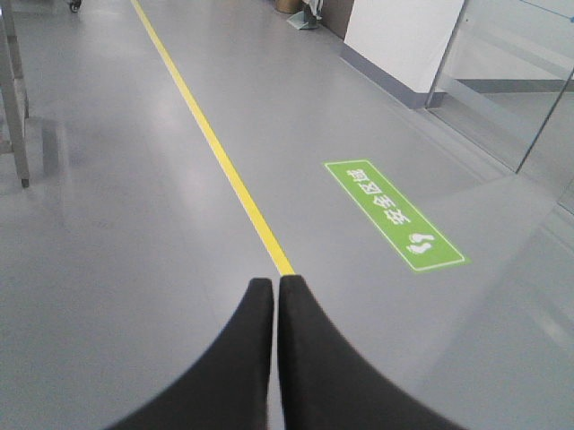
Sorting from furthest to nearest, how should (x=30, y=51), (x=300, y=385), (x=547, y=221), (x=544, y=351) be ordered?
(x=30, y=51) > (x=547, y=221) > (x=544, y=351) > (x=300, y=385)

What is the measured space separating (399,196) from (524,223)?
578 mm

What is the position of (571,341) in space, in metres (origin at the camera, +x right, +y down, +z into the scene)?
(0.985, 0.489, 1.484)

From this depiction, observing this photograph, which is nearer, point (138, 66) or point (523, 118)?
point (523, 118)

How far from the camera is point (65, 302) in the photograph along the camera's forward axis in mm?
1283

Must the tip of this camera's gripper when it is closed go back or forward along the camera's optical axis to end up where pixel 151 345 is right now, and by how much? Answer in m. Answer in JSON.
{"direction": "forward", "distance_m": 1.092}

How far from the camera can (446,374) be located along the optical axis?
4.246 ft

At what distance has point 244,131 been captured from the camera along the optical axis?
2.314m

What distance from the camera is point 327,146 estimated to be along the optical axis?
91.66 inches

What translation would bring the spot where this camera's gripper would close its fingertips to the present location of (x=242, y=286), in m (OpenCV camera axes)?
(-0.110, 0.265, 1.315)

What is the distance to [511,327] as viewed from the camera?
4.892 ft

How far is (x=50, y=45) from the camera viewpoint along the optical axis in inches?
110.44

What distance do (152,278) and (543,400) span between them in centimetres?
121.1

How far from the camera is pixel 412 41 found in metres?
2.899

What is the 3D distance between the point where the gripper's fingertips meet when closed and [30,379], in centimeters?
121.1

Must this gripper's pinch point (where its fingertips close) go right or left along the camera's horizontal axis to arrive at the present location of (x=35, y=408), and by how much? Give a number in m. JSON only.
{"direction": "left", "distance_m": 0.558}

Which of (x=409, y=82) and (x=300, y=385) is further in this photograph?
(x=409, y=82)

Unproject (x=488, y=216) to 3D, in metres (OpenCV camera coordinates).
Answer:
(0.970, 0.095, 2.039)

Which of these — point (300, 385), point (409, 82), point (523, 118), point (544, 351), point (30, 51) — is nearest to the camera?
point (300, 385)

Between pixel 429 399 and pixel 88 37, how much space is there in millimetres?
2968

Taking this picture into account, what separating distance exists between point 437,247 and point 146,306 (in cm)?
113.4

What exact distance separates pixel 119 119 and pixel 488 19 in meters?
2.122

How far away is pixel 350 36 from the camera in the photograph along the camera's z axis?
347.2 cm

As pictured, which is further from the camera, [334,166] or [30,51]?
[30,51]

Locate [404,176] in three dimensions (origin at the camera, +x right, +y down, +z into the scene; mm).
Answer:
(641, -98, 2212)

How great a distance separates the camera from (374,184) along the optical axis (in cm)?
209.7

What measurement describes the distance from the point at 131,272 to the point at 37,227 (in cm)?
38.9
